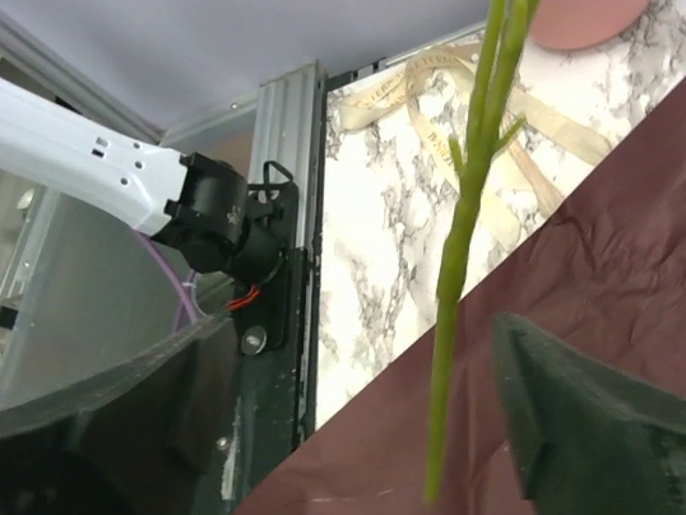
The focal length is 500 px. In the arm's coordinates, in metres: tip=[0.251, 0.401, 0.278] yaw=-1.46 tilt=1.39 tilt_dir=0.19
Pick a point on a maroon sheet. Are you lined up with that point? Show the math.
Maroon sheet: at (656, 269)
Going straight down, the gripper lands at: (523, 448)
Gap right in the picture: about 0.114 m
Gap up in the picture: about 0.113 m
Picture right, in the arm's axes = (cos(yaw), sin(yaw)) = (cos(-1.46), sin(-1.46)) = (0.111, -0.994)
Picture up, in the arm's axes = (-sin(yaw), cos(yaw)) = (0.994, 0.111)
Move = gap right * picture right + gap up * picture up = 0.114 * (0.111, -0.994) + 0.113 * (0.994, 0.111) = (0.125, -0.101) m
New position = tip + move = (0.251, 0.401) + (0.125, -0.101) = (0.376, 0.300) m
Length of the move = sqrt(0.125^2 + (-0.101)^2) = 0.161 m
Lined up (within 0.02 m)? 0.161 >= 0.02, so no
